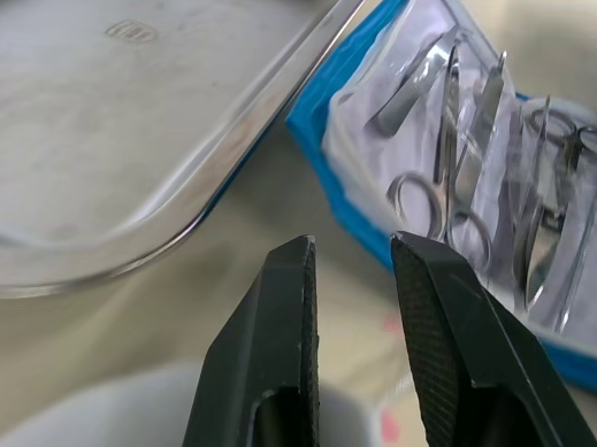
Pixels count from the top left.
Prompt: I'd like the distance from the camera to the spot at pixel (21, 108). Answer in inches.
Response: 6.7

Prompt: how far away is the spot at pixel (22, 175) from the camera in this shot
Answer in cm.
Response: 14.8

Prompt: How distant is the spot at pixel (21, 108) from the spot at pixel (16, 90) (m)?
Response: 0.013

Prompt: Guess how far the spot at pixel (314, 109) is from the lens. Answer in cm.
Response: 11.5

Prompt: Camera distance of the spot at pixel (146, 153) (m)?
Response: 0.162

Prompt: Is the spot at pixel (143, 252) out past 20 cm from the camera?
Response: no

